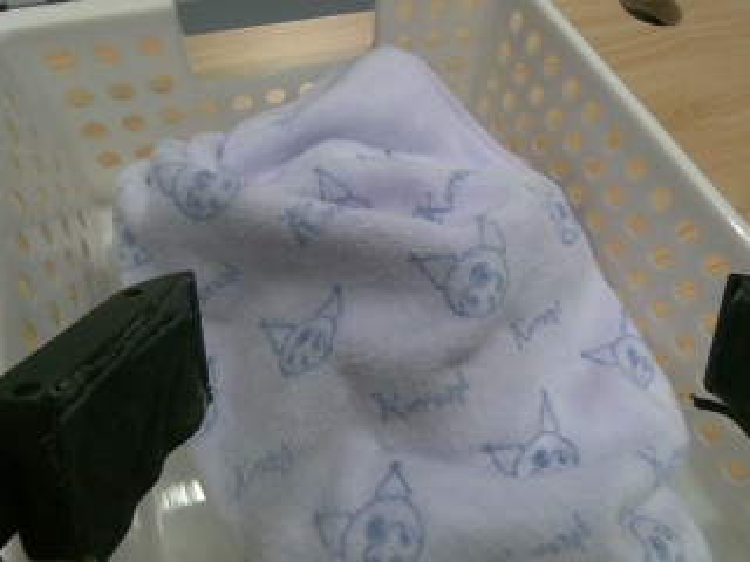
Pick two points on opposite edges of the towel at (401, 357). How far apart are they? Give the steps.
Real size ≈ 14.1 cm
Edges: (198, 436), (600, 281)
Apparent size = √((600 − 198)² + (436 − 281)²) = 431 px
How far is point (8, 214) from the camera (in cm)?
13.8
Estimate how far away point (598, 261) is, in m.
0.217
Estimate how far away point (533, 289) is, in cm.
15.3
